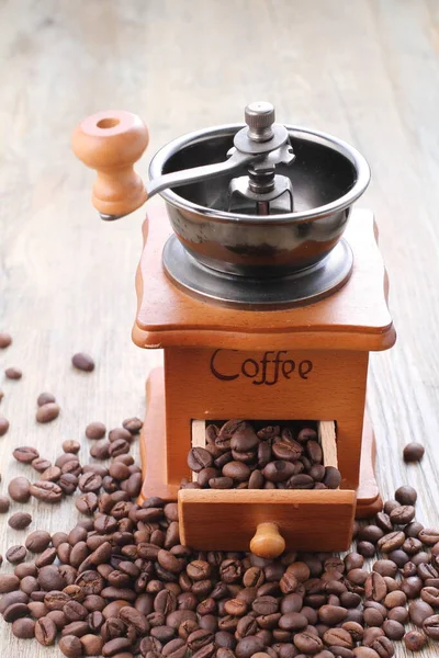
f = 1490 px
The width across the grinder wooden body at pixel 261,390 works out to 0.09 m.
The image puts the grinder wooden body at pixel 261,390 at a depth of 0.65 m.
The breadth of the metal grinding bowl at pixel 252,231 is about 0.08 m.
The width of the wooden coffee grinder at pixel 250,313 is 0.11 m.
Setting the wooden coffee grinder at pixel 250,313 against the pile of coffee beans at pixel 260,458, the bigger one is the wooden coffee grinder.
